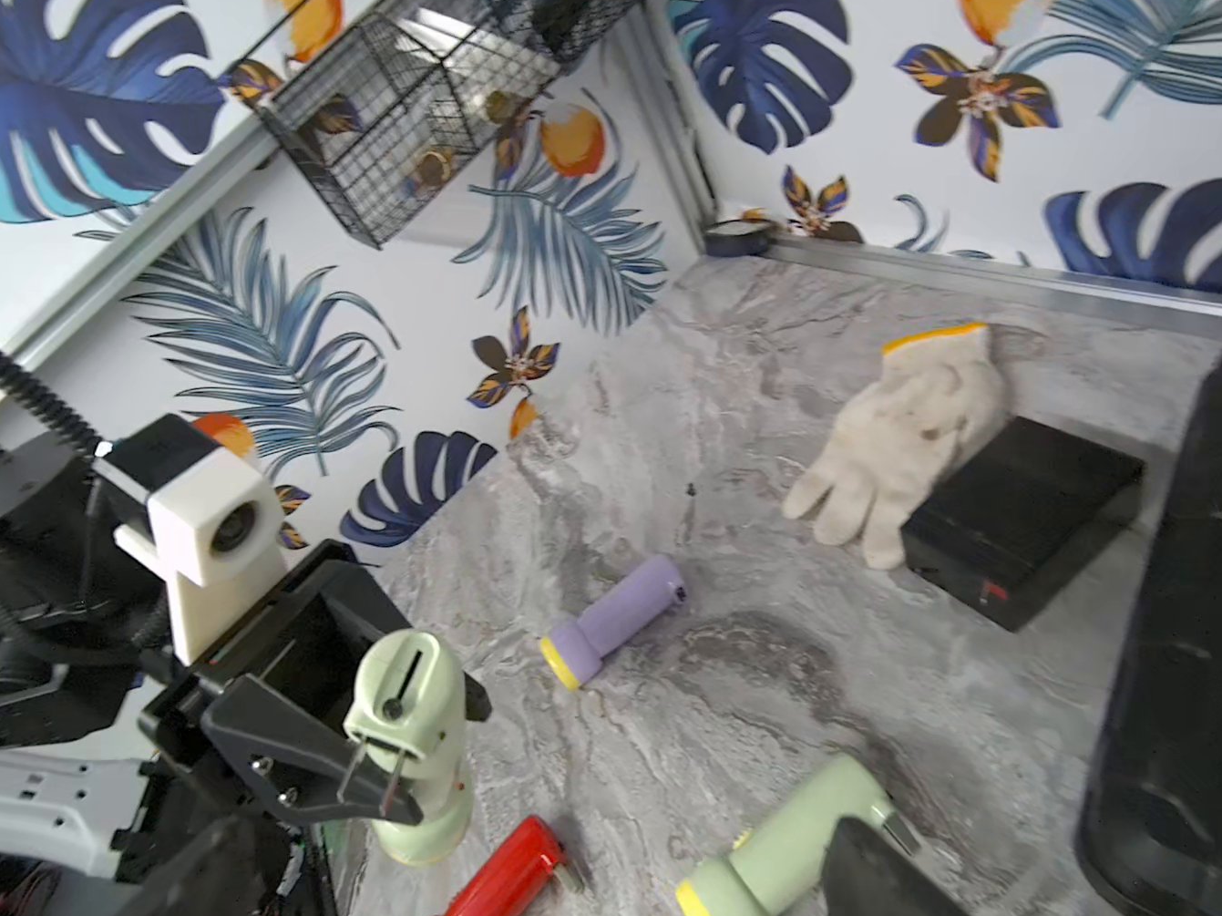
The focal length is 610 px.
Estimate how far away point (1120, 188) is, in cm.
43.3
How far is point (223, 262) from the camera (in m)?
0.61
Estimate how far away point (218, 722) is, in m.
0.21
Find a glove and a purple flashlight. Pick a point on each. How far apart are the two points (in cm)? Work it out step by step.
Glove: at (923, 418), depth ≈ 44.8 cm
Purple flashlight: at (582, 639), depth ≈ 47.1 cm
Gap in the image plane ≈ 29.3 cm
Depth gap = 47.1 - 44.8 = 2.3 cm
Total distance = √(gap in the image plane² + depth gap²) = √(29.3² + 2.3²) = 29.4 cm
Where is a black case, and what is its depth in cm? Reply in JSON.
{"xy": [1032, 506], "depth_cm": 34.3}
